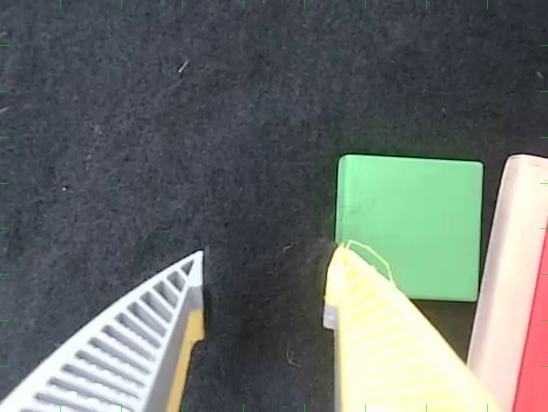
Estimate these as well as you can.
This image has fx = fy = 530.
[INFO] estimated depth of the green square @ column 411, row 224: 13 cm
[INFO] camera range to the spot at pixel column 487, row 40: 14 cm
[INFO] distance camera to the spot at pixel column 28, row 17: 13 cm
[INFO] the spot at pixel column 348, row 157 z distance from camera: 13 cm
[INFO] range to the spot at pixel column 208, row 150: 14 cm
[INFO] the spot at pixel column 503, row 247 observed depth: 14 cm
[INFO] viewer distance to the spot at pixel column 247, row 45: 14 cm
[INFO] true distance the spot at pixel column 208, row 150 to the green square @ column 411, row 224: 5 cm
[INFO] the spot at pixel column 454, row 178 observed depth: 14 cm
